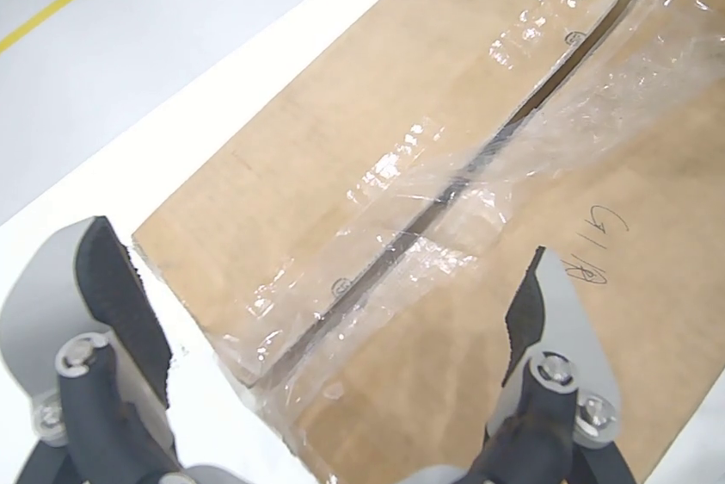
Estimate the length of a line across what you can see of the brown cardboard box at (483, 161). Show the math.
True size ≈ 24.8 cm
Endpoints: (355, 25), (703, 394)
Size in pixels = √((703 − 355)² + (394 − 25)²) = 507 px
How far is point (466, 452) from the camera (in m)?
0.152
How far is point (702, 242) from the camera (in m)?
0.164
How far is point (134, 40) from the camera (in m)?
1.553
